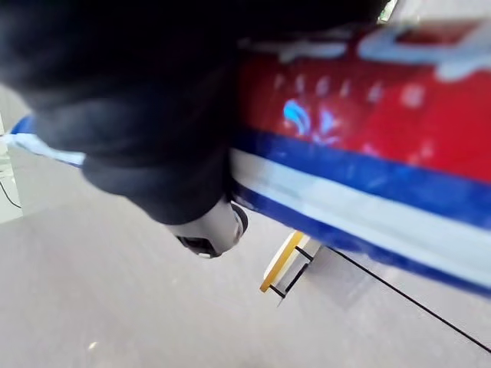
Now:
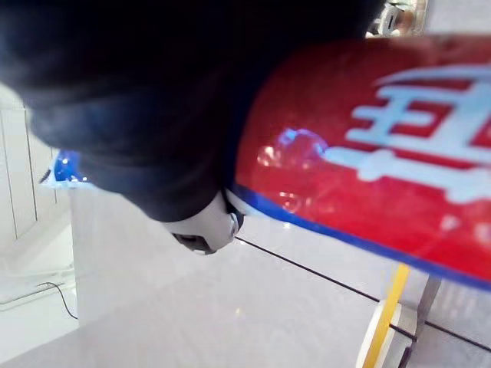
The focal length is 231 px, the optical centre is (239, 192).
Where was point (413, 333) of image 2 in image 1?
[313, 254]
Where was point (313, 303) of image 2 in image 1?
hidden
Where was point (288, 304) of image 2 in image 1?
hidden
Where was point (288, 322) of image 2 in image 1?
hidden
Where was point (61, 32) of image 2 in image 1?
on the gripper
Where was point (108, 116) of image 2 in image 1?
on the gripper
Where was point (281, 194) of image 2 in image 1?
moved
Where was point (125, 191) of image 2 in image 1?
on the gripper
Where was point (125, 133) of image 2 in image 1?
on the gripper
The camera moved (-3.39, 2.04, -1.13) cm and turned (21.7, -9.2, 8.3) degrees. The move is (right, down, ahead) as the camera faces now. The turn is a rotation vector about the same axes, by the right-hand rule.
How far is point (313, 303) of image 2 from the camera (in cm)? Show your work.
Match in image 1: hidden, so can't triangulate
Depth ≈ 49.5 cm
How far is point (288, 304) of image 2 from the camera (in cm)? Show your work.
Match in image 1: hidden, so can't triangulate
Depth ≈ 52.6 cm
